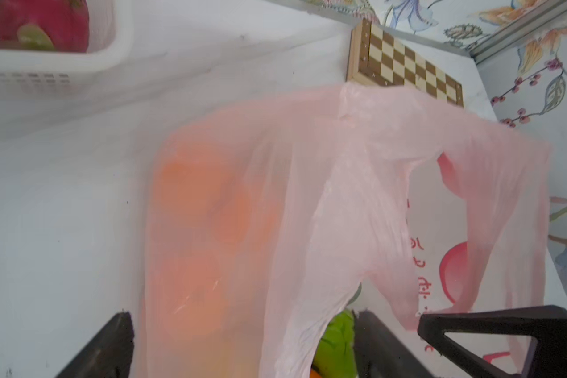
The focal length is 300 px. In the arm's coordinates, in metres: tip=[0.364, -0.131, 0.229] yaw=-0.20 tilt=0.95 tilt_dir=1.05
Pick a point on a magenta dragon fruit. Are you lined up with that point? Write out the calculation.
Magenta dragon fruit: pixel (27, 10)
Going straight down, the gripper lands at: (153, 313)
Offset right in the image ≈ -0.127 m
Offset up in the image ≈ 0.197 m
Image right, in the arm's axes = (cos(yaw), sin(yaw)) = (cos(-0.20), sin(-0.20)) = (0.980, -0.199)
Image up, in the arm's axes = (-sin(yaw), cos(yaw)) = (0.199, 0.980)
Move = offset right · image right + offset up · image up = -0.127 · (0.980, -0.199) + 0.197 · (0.199, 0.980) = (-0.085, 0.218) m
New position = tip + move = (0.364, -0.131) + (-0.085, 0.218) = (0.279, 0.087) m
Length of the move = √((-0.085)² + 0.218²) = 0.234 m
Lined up (within 0.02 m)? 0.234 ≥ 0.02, so no
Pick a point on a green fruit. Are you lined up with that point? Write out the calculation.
Green fruit: pixel (333, 363)
Going straight down, the gripper lands at: (153, 313)
Offset right in the image ≈ 0.146 m
Offset up in the image ≈ -0.037 m
Image right, in the arm's axes = (cos(yaw), sin(yaw)) = (cos(-0.20), sin(-0.20)) = (0.980, -0.199)
Image up, in the arm's axes = (-sin(yaw), cos(yaw)) = (0.199, 0.980)
Move = offset right · image right + offset up · image up = 0.146 · (0.980, -0.199) + (-0.037) · (0.199, 0.980) = (0.136, -0.065) m
New position = tip + move = (0.364, -0.131) + (0.136, -0.065) = (0.500, -0.196) m
Length of the move = √(0.136² + (-0.065)²) = 0.151 m
Lined up (within 0.02 m)? 0.151 ≥ 0.02, so no
